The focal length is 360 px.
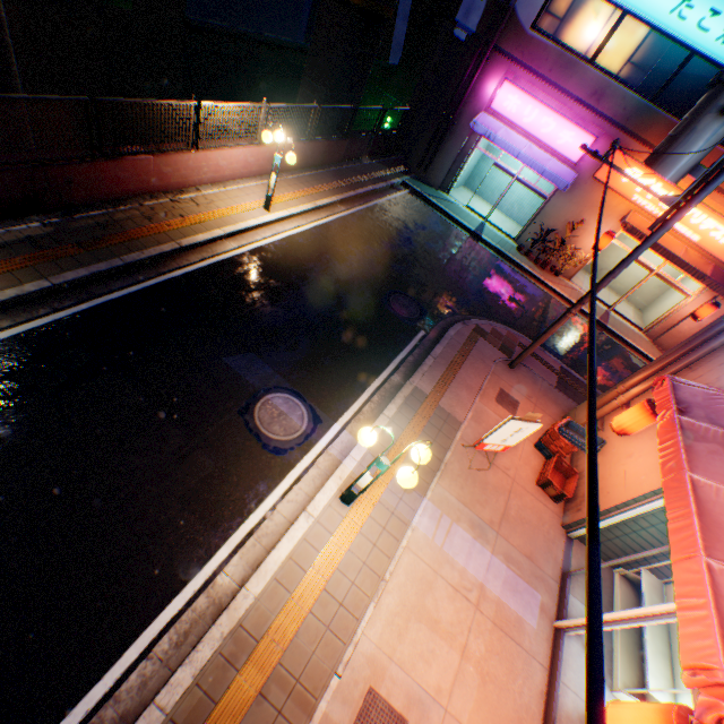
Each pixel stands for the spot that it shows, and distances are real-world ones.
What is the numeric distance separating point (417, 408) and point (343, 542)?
11.6 feet

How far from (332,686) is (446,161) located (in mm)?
19860

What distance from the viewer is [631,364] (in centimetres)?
1531

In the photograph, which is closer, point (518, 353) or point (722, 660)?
point (722, 660)

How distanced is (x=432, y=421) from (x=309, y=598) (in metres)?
4.48

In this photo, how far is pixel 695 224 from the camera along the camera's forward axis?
14531mm

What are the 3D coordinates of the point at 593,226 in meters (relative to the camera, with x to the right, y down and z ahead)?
(10.48, -6.13, 16.41)

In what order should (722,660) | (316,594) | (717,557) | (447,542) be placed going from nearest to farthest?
(722,660), (717,557), (316,594), (447,542)

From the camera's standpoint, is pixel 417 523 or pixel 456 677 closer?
pixel 456 677

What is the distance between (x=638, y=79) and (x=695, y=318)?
9777mm

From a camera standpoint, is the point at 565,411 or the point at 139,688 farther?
the point at 565,411

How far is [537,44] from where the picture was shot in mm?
14234

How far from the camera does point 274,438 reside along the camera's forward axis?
6812 mm

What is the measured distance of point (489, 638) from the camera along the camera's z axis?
19.3 ft

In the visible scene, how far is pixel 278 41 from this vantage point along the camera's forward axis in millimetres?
24938

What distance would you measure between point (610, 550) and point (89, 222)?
525 inches

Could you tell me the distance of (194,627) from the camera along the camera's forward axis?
4.70 meters

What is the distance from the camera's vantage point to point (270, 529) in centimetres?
579

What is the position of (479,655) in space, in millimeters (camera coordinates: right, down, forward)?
(1831, 4590, 5660)

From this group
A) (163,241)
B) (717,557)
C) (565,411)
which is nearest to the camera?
(717,557)

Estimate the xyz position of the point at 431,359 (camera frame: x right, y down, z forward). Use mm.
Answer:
(1890, -77, 9836)

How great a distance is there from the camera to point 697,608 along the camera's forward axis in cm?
359

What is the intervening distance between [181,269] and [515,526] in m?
9.35
